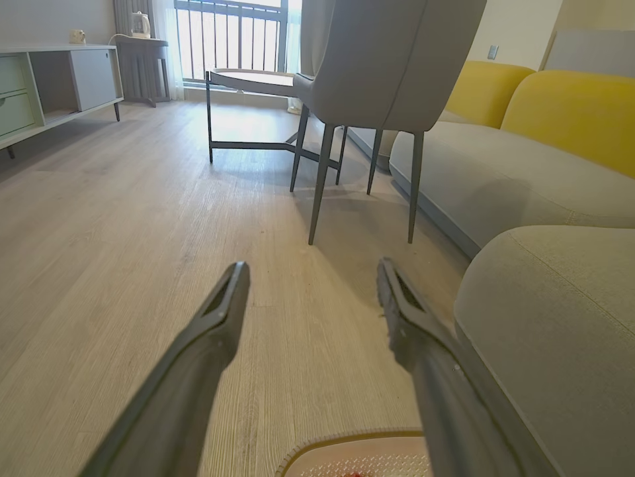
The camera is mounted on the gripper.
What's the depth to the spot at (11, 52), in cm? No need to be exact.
Somewhere near 124 cm.

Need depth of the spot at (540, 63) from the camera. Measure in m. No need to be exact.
The spot at (540, 63) sits about 2.12 m away.

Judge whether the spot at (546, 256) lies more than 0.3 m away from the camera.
yes

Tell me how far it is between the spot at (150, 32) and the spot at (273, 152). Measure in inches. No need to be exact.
I'd say 81 in.

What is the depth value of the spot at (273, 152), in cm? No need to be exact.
I'd estimate 204 cm.

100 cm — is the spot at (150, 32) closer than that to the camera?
no

